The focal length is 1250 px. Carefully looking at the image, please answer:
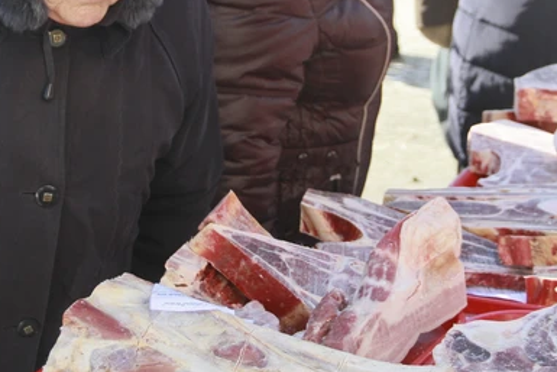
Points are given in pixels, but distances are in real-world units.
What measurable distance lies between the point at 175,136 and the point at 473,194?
1.94 feet

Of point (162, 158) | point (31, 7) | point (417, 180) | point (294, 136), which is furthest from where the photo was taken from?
point (417, 180)

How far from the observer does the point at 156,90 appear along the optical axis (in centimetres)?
214

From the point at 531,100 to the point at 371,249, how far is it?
1.01 metres

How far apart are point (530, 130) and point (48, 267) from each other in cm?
125

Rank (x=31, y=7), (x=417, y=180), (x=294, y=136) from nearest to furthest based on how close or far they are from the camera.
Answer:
(x=31, y=7), (x=294, y=136), (x=417, y=180)

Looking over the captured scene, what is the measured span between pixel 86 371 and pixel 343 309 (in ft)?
1.26

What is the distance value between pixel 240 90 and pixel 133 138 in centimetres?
56

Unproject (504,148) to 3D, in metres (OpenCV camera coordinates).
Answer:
(0.49, -0.08, 2.71)

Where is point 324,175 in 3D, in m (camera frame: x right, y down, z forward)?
(0.11, -0.02, 2.85)

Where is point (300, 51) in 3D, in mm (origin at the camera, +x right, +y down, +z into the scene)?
(46, -284, 2626)

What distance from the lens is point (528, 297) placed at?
6.71 feet

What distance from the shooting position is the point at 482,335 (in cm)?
178

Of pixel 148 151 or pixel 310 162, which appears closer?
pixel 148 151

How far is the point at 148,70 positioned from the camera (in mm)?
2114

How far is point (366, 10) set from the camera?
2721 mm

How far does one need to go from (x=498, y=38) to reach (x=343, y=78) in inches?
52.5

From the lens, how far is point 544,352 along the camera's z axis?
1.73 meters

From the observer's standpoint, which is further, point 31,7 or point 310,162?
point 310,162

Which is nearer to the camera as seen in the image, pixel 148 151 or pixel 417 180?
pixel 148 151

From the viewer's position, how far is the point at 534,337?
177 centimetres

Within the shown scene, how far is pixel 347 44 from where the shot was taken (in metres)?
2.71

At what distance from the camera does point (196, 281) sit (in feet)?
6.21
